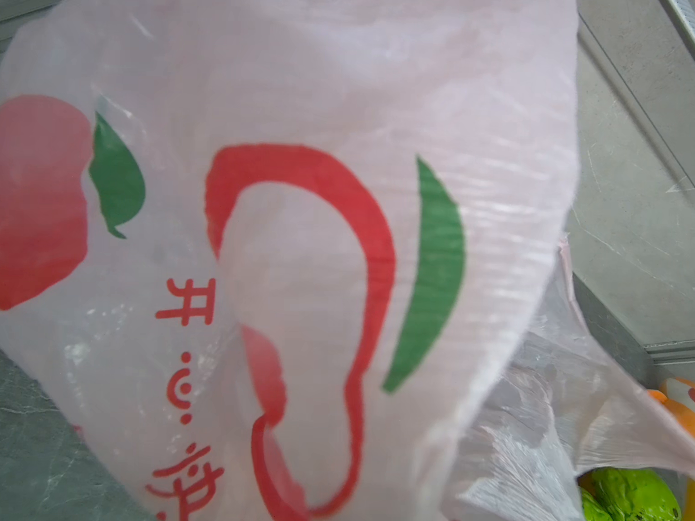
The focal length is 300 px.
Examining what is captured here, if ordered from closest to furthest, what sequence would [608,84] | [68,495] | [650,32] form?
[68,495] → [650,32] → [608,84]

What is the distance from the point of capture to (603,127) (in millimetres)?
441

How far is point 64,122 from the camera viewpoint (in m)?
0.117

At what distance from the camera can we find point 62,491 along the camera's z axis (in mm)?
188

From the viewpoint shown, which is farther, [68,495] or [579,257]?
[579,257]

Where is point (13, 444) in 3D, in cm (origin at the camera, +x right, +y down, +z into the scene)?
(-18.5, 9.6, 18.7)

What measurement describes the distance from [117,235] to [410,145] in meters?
0.120

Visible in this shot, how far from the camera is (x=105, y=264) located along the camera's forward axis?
122 mm

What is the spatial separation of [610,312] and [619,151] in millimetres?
372

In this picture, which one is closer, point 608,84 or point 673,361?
point 608,84

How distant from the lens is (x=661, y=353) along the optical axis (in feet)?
2.285

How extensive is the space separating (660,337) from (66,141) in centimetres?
107.3

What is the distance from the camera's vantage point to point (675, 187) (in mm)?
464

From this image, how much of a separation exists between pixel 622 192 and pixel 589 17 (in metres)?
0.289

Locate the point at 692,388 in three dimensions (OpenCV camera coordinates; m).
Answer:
(0.692, 0.241, 0.560)

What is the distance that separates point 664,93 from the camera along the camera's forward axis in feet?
1.260

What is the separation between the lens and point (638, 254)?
0.572 m

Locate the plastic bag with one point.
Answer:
(313, 109)
